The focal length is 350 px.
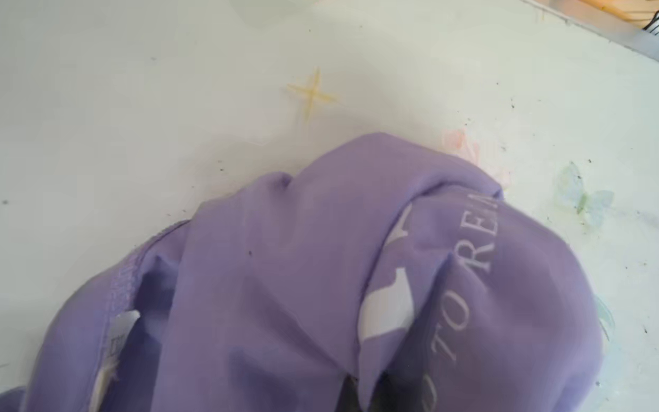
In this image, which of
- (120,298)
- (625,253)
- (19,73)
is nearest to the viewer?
(120,298)

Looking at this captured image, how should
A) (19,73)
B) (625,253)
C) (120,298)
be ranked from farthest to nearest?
(625,253), (19,73), (120,298)

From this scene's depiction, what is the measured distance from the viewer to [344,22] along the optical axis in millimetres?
227

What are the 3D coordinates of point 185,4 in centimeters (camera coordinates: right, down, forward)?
(-8.4, -11.2, 21.7)

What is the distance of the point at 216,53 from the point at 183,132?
0.161ft

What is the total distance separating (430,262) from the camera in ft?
0.299

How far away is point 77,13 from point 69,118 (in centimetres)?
5.8

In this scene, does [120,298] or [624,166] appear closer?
[120,298]

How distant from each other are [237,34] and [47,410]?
7.35 inches

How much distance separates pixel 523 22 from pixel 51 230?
316 mm

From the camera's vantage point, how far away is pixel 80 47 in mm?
207

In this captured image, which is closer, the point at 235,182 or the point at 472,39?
the point at 235,182

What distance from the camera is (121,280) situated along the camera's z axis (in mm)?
148

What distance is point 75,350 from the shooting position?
0.460ft

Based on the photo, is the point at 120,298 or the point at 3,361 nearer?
the point at 120,298

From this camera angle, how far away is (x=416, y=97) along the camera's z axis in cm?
22.5

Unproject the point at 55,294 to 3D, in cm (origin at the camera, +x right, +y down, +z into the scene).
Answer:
(-12.9, 3.9, 18.8)

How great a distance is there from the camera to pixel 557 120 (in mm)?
234

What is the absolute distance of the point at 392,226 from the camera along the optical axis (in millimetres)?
104

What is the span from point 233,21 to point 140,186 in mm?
105

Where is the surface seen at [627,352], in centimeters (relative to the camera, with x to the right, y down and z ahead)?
(19.5, 8.9, 21.4)

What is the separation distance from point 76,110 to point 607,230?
1.084ft

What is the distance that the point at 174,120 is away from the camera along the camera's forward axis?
0.206 metres
